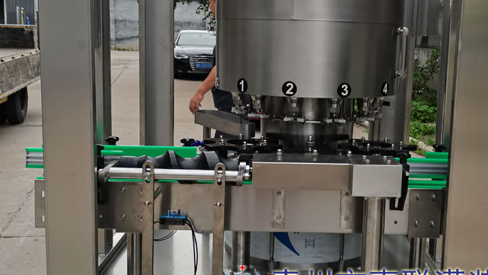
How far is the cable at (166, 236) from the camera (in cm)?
130.0
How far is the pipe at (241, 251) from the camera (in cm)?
142.3
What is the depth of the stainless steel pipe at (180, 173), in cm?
117.4
